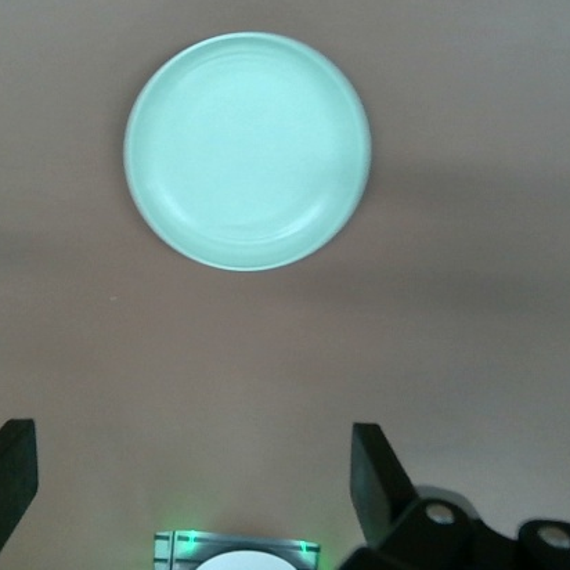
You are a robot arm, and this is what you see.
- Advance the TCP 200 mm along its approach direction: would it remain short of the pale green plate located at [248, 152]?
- yep
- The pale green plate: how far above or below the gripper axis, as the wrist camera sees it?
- up 99 mm
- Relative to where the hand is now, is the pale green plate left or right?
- right
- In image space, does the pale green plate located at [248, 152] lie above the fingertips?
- yep
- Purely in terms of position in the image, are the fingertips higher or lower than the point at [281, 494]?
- higher
